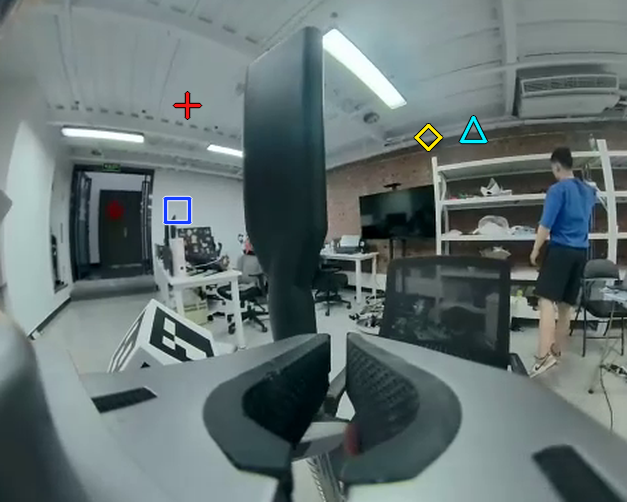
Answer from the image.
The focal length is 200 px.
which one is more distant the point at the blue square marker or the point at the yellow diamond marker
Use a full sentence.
Of the point at the blue square marker and the point at the yellow diamond marker, the one sitting further away is the point at the blue square marker.
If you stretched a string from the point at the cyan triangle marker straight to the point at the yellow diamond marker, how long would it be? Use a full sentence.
From the point at the cyan triangle marker to the point at the yellow diamond marker it is 0.74m.
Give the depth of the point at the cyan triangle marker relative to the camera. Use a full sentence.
The distance from the camera to the point at the cyan triangle marker is 2.14m.
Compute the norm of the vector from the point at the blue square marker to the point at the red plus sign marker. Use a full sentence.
The estimated distance from the point at the red plus sign marker to the point at the blue square marker is 2.89m.
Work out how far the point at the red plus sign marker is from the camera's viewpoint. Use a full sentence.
Looking through the camera, the point at the red plus sign marker is about 2.32m away.
